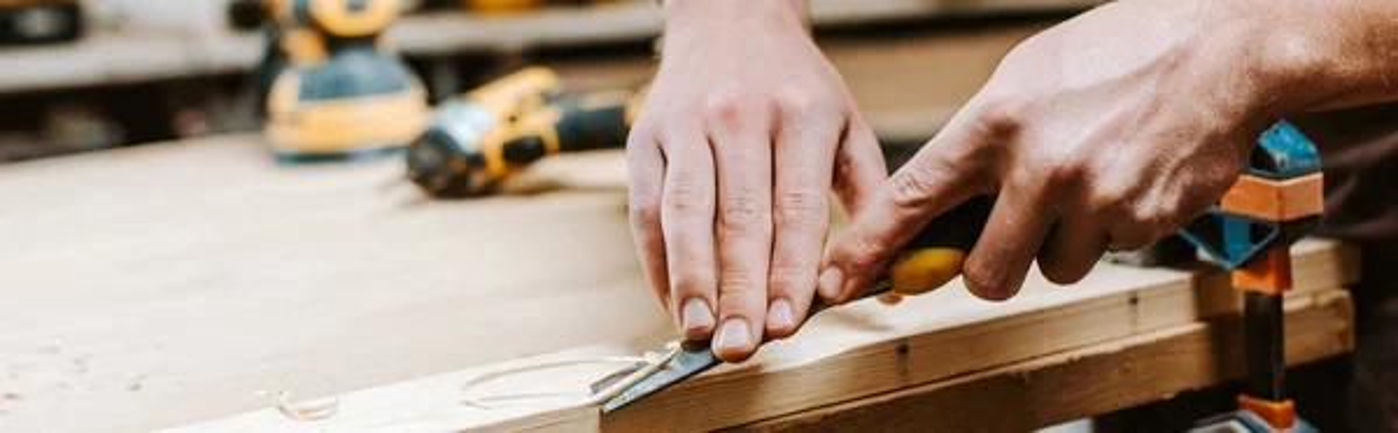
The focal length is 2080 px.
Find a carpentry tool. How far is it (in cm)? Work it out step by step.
Position in the image: (900, 278)
Endpoints: (602, 408), (984, 226)
Span in pixels = sqrt((984 - 602)**2 + (408 - 226)**2) = 423 px
Real span ~ 19.1 cm
Distance = focal length * real span / span in pixels = 2080 * 19.1 / 423 = 93.9 cm
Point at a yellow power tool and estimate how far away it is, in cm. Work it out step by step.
Position in the image: (513, 131)
Endpoints: (408, 161), (639, 96)
Span in pixels = sqrt((639 - 408)**2 + (161 - 96)**2) = 240 px
Real span ~ 17.7 cm
Distance = focal length * real span / span in pixels = 2080 * 17.7 / 240 = 153.4 cm
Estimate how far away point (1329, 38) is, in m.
0.924
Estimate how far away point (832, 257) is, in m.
0.947
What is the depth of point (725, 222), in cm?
97.5
